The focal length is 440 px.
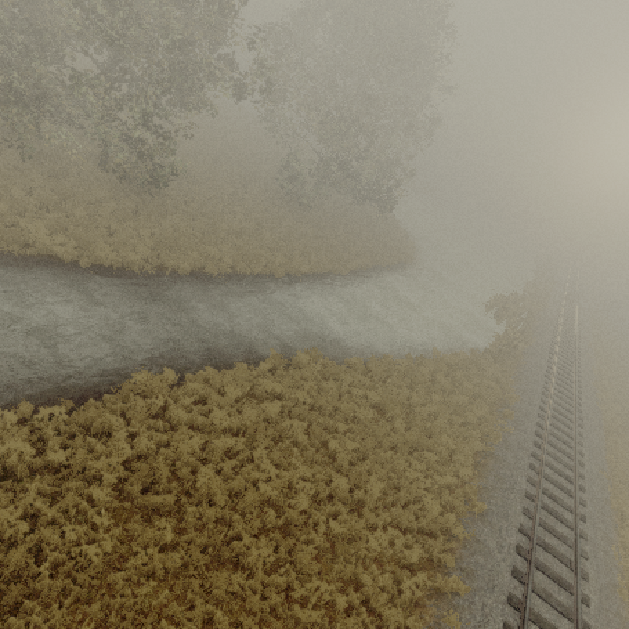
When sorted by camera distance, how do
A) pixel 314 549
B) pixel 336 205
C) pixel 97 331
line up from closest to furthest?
pixel 314 549 → pixel 97 331 → pixel 336 205

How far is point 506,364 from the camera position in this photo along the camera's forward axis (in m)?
26.3

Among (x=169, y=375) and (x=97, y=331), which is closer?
(x=169, y=375)

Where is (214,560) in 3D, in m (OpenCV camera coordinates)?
(-2.21, 5.58, 9.91)

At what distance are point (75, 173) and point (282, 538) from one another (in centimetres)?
2098

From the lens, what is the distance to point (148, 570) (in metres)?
9.08

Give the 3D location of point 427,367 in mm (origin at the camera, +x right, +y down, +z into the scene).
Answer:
(5673, 2640, 21295)

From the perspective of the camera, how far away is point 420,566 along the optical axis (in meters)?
11.7

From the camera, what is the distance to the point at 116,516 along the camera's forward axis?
32.9 feet

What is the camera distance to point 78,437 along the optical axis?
1085 centimetres

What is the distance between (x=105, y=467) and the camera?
1055 centimetres

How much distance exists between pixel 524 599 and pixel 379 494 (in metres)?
4.77

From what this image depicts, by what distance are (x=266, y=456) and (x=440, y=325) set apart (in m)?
18.4

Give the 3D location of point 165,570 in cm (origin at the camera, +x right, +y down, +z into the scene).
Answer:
(-309, 539, 930)

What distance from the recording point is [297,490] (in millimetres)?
12258

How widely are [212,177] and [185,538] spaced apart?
26.2m

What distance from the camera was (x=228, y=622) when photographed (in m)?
8.71

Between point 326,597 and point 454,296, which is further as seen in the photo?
point 454,296

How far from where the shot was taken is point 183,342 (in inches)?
641

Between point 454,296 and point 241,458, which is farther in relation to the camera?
point 454,296

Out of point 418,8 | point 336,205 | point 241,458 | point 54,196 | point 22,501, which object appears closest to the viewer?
point 22,501
